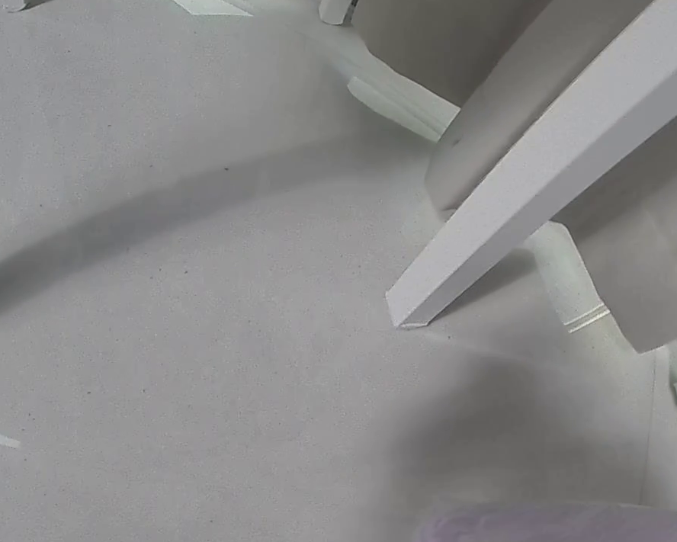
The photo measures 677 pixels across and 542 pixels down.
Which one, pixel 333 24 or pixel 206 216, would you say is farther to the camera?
pixel 333 24

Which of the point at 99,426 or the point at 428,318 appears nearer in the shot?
the point at 99,426

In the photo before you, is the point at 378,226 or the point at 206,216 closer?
the point at 206,216

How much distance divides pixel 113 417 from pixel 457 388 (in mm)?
209

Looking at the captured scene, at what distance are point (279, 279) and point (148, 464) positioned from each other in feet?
0.430

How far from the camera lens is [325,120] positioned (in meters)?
0.349

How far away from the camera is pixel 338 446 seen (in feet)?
0.685

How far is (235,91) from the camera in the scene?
335 millimetres

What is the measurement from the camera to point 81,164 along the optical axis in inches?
10.12

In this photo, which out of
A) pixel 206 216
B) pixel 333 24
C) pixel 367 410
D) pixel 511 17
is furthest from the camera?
pixel 333 24

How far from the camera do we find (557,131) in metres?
0.132

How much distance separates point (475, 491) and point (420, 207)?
0.224 meters

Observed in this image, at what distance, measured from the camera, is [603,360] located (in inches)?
12.19

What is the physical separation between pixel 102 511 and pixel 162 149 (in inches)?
9.10

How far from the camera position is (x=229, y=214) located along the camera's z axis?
0.269 meters

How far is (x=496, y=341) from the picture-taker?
0.922 ft

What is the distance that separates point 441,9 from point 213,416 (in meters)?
0.357

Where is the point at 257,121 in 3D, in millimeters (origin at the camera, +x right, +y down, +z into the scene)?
(-67, -120, 323)

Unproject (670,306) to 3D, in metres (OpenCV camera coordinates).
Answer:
(0.273, 0.015, 0.257)

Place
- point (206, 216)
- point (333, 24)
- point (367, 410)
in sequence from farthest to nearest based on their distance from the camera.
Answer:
1. point (333, 24)
2. point (206, 216)
3. point (367, 410)

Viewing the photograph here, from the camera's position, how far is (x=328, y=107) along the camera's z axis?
36.0cm

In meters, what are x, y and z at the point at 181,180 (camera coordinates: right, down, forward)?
(-0.107, -0.064, 0.272)

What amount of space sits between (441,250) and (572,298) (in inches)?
8.55
